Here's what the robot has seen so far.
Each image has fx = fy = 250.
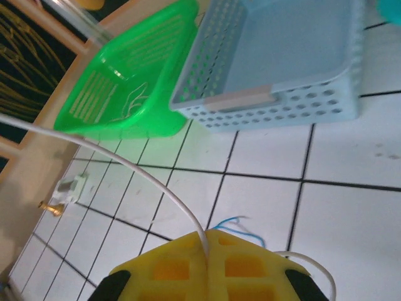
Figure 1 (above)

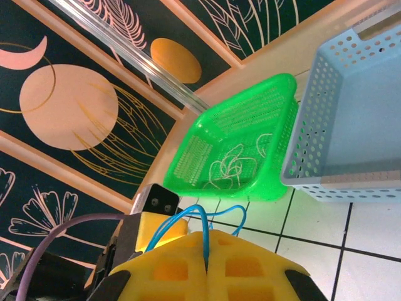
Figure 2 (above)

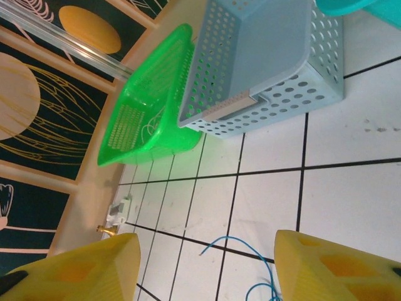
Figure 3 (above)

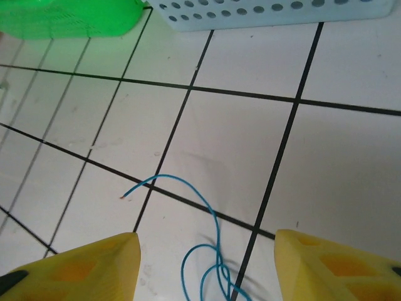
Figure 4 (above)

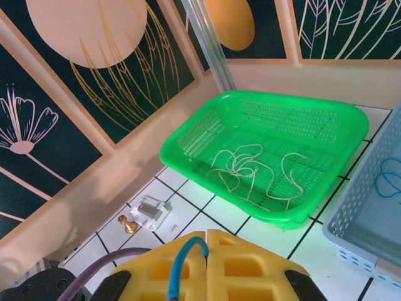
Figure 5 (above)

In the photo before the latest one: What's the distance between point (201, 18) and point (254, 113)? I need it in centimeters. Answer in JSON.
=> {"answer_cm": 10.7}
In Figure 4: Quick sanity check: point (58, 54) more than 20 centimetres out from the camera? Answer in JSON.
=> {"answer": true}
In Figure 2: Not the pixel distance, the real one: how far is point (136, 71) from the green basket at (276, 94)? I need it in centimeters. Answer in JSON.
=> {"answer_cm": 49.6}
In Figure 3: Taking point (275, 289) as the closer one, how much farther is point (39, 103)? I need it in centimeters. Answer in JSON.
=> {"answer_cm": 47.4}
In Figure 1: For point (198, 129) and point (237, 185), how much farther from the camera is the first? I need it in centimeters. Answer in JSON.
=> {"answer_cm": 9.3}
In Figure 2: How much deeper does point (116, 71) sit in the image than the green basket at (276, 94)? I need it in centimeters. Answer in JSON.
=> {"answer_cm": 27.1}
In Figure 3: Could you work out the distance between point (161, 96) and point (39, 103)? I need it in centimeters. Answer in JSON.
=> {"answer_cm": 36.6}
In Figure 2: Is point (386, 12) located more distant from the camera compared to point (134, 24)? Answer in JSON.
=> {"answer": false}
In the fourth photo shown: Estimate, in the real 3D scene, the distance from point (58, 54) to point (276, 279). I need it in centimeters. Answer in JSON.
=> {"answer_cm": 41.1}
